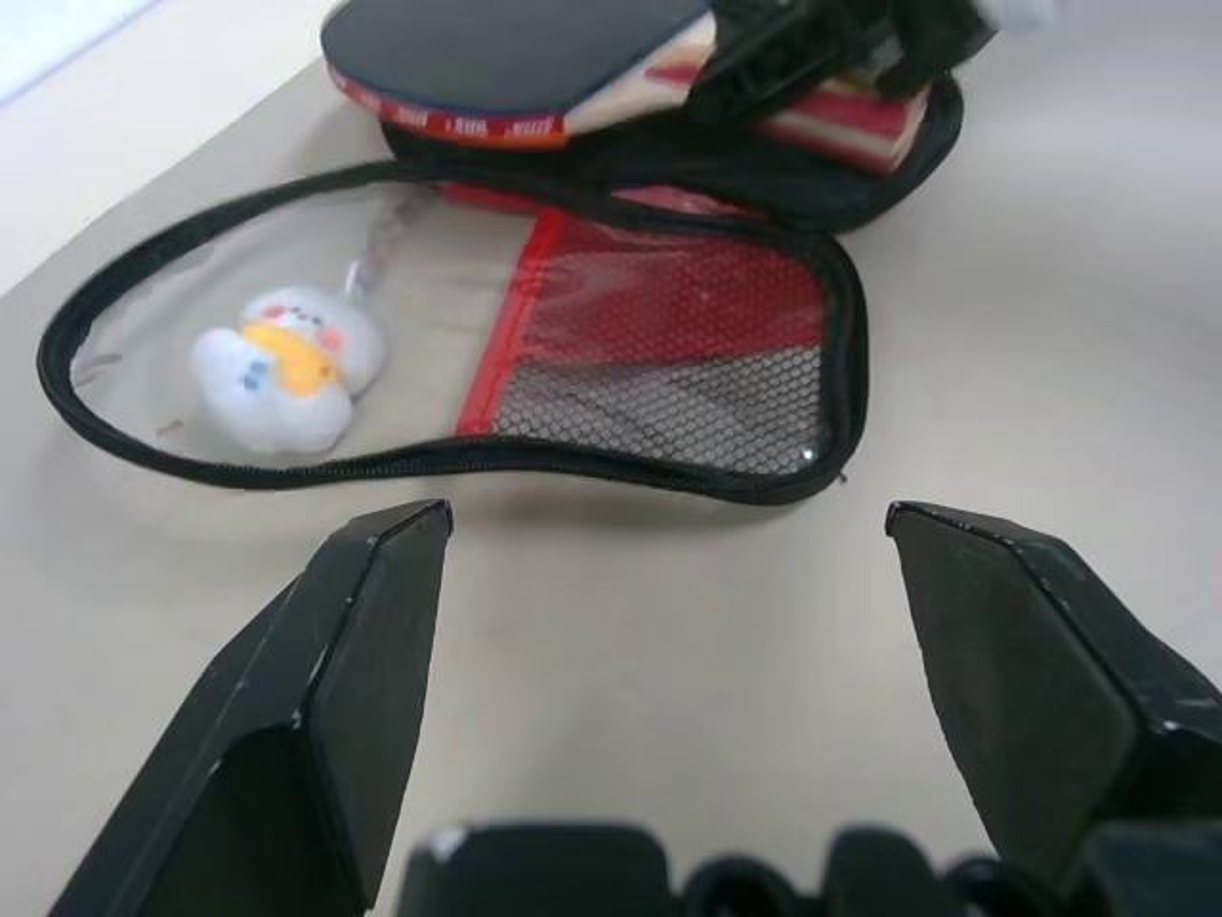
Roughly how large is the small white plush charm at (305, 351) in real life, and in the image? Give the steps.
Real span ≈ 5.3 cm
Opposite edges: (226, 431), (352, 305)
Apparent span = sqrt((352 - 226)^2 + (431 - 305)^2) = 178 px
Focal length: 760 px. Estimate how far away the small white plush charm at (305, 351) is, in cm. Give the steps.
Distance from the camera = focal length * real span / apparent span = 760 * 5.3 / 178 = 22.6 cm
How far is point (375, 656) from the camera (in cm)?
7.0
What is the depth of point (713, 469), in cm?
18.9
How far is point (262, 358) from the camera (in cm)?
21.1
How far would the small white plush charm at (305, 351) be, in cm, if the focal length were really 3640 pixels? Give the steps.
Distance from the camera = focal length * real span / apparent span = 3640 * 5.3 / 178 = 108.4 cm
